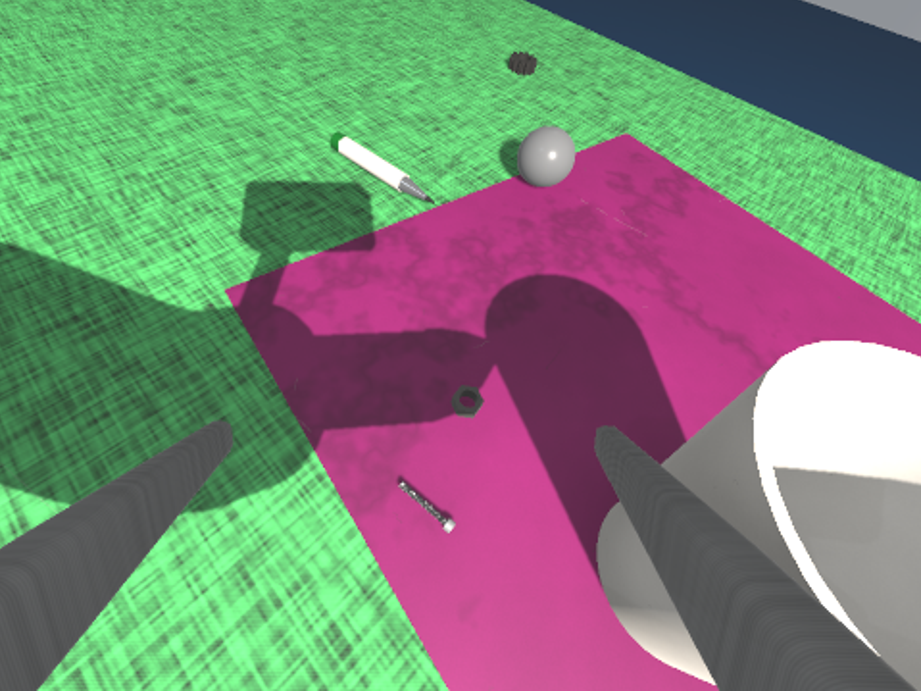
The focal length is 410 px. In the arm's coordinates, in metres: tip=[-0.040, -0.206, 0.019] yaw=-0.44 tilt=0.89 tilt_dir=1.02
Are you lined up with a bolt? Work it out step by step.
Bolt: at (427, 507)
Where the gripper would land if lowered straight down: (403, 483)
Error right in the picture ≈ 0.011 m
Error up in the picture ≈ -0.008 m
Picture right, in the arm's axes = (cos(yaw), sin(yaw)) = (cos(-0.44), sin(-0.44)) = (0.905, -0.426)
Picture up, in the arm's axes = (-sin(yaw), cos(yaw)) = (0.426, 0.905)
Move = error right × picture right + error up × picture up = 0.011 × (0.905, -0.426) + (-0.008) × (0.426, 0.905) = (0.007, -0.012) m
Target = tip + move = (-0.040, -0.206) + (0.007, -0.012) = (-0.033, -0.218) m
Length of the move = √(0.007² + (-0.012)²) = 0.014 m
Lined up (within 0.02 m)? 0.014 < 0.02, so yes
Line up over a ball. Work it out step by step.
Ball: at (547, 156)
Where the gripper would land if lowered straight down: (403, 483)
Error right in the picture ≈ 0.080 m
Error up in the picture ≈ 0.204 m
Picture right, in the arm's axes = (cos(yaw), sin(yaw)) = (cos(-0.44), sin(-0.44)) = (0.905, -0.426)
Picture up, in the arm's axes = (-sin(yaw), cos(yaw)) = (0.426, 0.905)
Move = error right × picture right + error up × picture up = 0.080 × (0.905, -0.426) + 0.204 × (0.426, 0.905) = (0.159, 0.151) m
Target = tip + move = (-0.040, -0.206) + (0.159, 0.151) = (0.119, -0.055) m
Length of the move = √(0.159² + 0.151²) = 0.219 m
Already lined up (within 0.02 m)? 0.219 ≥ 0.02, so no
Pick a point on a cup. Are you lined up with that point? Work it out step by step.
Cup: at (831, 495)
Where the gripper would land if lowered straight down: (403, 483)
Error right in the picture ≈ 0.136 m
Error up in the picture ≈ -0.010 m
Picture right, in the arm's axes = (cos(yaw), sin(yaw)) = (cos(-0.44), sin(-0.44)) = (0.905, -0.426)
Picture up, in the arm's axes = (-sin(yaw), cos(yaw)) = (0.426, 0.905)
Move = error right × picture right + error up × picture up = 0.136 × (0.905, -0.426) + (-0.010) × (0.426, 0.905) = (0.119, -0.067) m
Target = tip + move = (-0.040, -0.206) + (0.119, -0.067) = (0.079, -0.273) m
Length of the move = √(0.119² + (-0.067)²) = 0.137 m
Lined up (within 0.02 m)? 0.137 ≥ 0.02, so no
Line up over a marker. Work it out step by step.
Marker: at (377, 166)
Where the gripper would land if lowered straight down: (403, 483)
Error right in the picture ≈ -0.031 m
Error up in the picture ≈ 0.201 m
Picture right, in the arm's axes = (cos(yaw), sin(yaw)) = (cos(-0.44), sin(-0.44)) = (0.905, -0.426)
Picture up, in the arm's axes = (-sin(yaw), cos(yaw)) = (0.426, 0.905)
Move = error right × picture right + error up × picture up = -0.031 × (0.905, -0.426) + 0.201 × (0.426, 0.905) = (0.058, 0.195) m
Target = tip + move = (-0.040, -0.206) + (0.058, 0.195) = (0.018, -0.011) m
Length of the move = √(0.058² + 0.195²) = 0.203 m
Already lined up (within 0.02 m)? 0.203 ≥ 0.02, so no
